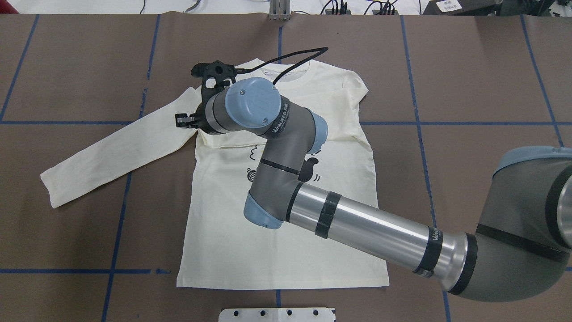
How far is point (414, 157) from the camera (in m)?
0.86
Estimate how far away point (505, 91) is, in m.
0.94
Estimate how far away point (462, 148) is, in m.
0.88
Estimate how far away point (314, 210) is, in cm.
51.1
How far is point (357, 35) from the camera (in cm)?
102.1
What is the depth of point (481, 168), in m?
0.86
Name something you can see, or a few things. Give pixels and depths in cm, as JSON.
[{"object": "grey aluminium frame post", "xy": [279, 10], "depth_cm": 98.9}]
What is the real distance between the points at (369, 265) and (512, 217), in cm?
38.5
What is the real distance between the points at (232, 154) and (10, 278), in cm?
59.5
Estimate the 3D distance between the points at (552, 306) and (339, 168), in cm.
59.0
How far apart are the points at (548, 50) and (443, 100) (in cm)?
41.3
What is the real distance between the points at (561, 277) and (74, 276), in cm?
94.3
